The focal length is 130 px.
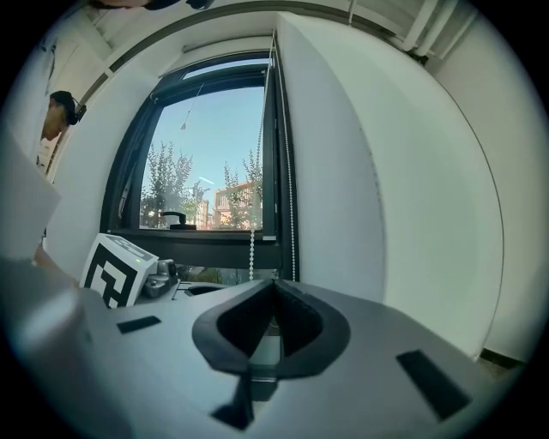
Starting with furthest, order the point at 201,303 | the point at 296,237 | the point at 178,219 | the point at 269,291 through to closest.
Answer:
the point at 178,219 → the point at 296,237 → the point at 269,291 → the point at 201,303

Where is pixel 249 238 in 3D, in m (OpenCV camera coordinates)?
(-0.063, 0.051, 0.310)

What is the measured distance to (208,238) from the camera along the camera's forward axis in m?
0.311

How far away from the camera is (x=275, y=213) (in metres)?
0.320

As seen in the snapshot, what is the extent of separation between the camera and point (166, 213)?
36.2 centimetres

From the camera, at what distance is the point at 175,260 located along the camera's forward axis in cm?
31.1

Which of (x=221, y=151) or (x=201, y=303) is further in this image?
(x=221, y=151)

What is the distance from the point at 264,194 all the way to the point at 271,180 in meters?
0.041

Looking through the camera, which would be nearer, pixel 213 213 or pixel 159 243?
pixel 159 243

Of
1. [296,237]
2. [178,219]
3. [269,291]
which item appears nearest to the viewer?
[269,291]

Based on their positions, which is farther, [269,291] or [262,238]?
[262,238]

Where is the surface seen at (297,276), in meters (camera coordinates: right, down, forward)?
(0.050, 0.133, 0.276)

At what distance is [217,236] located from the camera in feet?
1.015

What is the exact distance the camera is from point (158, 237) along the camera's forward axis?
1.044 feet

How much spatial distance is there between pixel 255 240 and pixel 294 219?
11.0 cm

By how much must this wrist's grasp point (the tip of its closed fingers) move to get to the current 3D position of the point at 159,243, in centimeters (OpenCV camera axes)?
(-34.9, 2.7, 21.0)

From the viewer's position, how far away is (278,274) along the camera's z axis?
0.323m

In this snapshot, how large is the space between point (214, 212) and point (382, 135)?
470mm

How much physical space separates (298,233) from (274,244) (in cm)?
7.3

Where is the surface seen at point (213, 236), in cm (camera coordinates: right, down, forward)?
(-15.7, 4.7, 30.9)

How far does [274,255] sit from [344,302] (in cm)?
26.4

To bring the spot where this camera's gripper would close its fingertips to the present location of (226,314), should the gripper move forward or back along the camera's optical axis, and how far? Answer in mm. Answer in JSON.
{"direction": "back", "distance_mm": 52}

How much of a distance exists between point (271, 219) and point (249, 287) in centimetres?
23.4

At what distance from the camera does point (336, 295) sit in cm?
7.1

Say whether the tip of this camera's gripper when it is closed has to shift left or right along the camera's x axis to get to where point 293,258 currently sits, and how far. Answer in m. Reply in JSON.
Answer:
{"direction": "right", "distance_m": 0.049}

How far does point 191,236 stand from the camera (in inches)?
12.38

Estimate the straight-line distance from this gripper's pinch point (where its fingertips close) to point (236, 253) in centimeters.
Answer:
23.3
